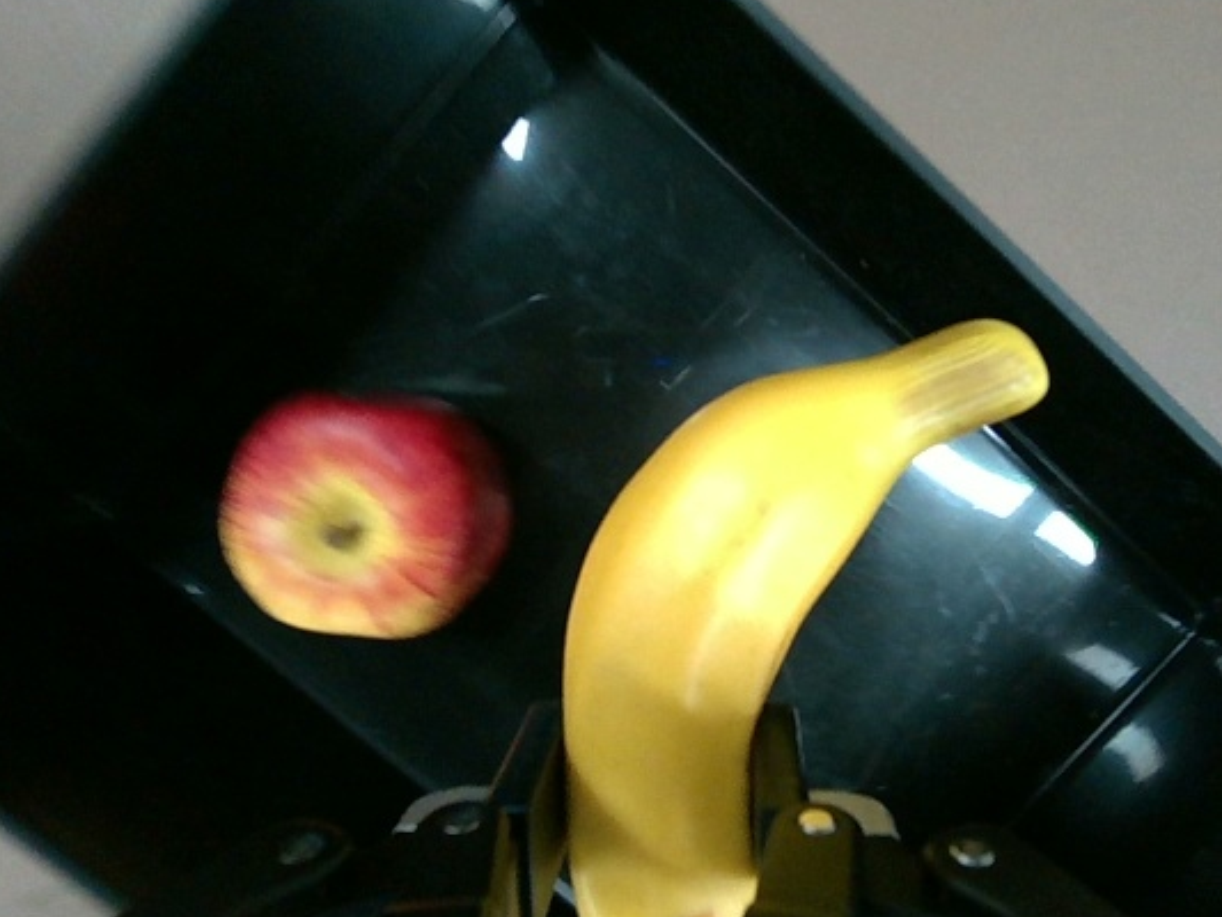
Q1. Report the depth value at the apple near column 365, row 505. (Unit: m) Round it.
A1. Roughly 0.22 metres.

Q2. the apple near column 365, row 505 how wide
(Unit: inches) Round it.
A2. It's about 3 inches across.

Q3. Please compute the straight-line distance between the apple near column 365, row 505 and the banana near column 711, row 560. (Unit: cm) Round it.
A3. It comes to 12 centimetres.

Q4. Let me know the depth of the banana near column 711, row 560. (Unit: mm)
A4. The depth is 141 millimetres.

